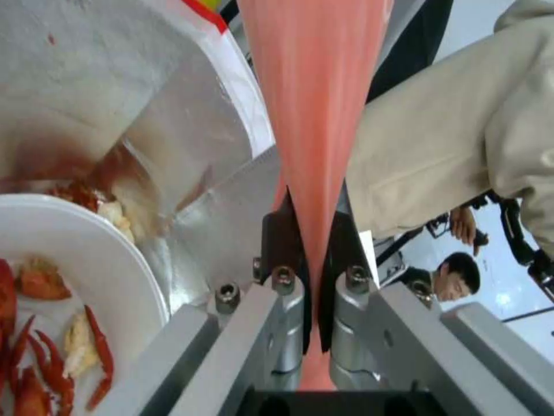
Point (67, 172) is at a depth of 35.2 cm.
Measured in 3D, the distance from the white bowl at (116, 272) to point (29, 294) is 8.1 cm.
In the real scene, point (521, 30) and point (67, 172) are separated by 98.8 cm, point to point.
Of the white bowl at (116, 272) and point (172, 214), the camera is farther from point (172, 214).
